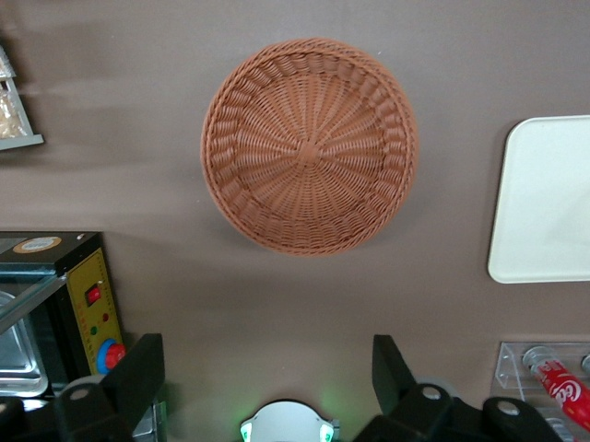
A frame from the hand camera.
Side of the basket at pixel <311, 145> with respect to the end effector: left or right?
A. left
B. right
B
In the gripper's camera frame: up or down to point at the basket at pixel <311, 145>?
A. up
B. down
A
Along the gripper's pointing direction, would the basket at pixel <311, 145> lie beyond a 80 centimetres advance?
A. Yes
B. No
B
